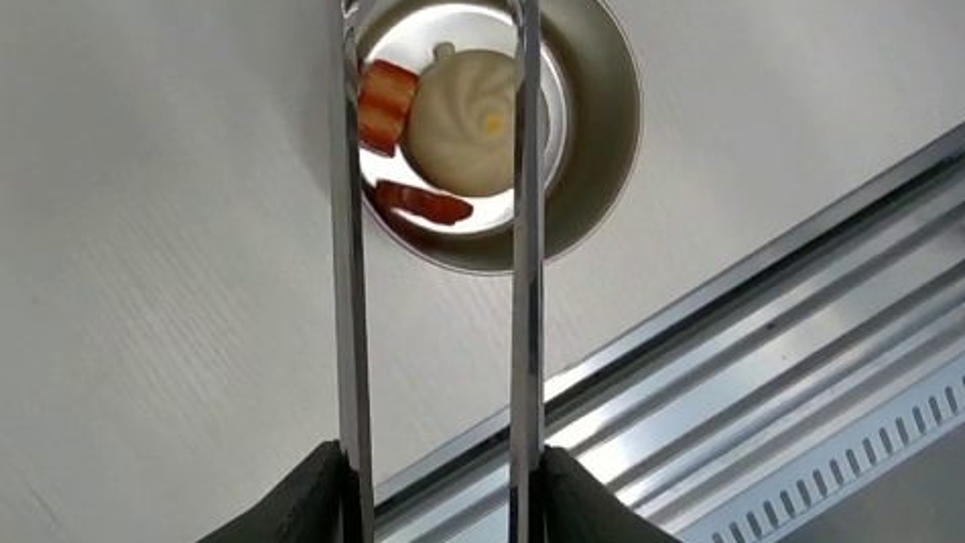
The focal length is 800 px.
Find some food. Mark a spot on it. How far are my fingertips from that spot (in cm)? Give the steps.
Where the fingertips would meet: at (448, 462), depth ≈ 14.9 cm
Food: at (389, 86), depth ≈ 31.4 cm
Ahead = object depth − fingertip depth = 31.4 − 14.9 = 16.5 cm
Right of the fingertips ≈ -2.6 cm
Down from the fingertips ≈ -12.8 cm
Straight-line distance = √(ahead² + right² + down²) = √(16.5² + (-2.6)² + (-12.8)²) = 21.0 cm
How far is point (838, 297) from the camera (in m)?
0.411
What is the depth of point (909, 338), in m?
0.426
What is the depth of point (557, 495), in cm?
12.2
